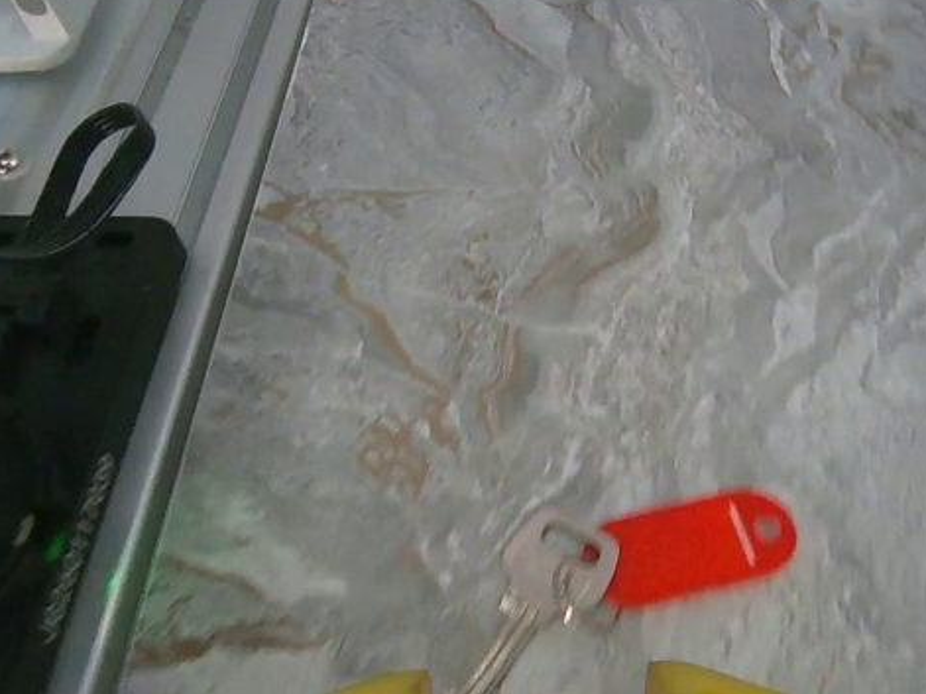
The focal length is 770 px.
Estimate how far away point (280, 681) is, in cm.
16.3
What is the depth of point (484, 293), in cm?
21.7
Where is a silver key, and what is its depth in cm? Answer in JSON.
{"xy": [561, 561], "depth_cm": 17.3}
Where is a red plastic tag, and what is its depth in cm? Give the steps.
Position in the image: (728, 539)
Endpoints: (618, 566), (791, 522)
Apparent size = √((791 − 618)² + (566 − 522)²) = 179 px
Real size ≈ 4.1 cm
Depth = focal length × real size ÷ apparent size = 770 × 4.1 ÷ 179 = 17.6 cm
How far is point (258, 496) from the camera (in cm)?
18.6
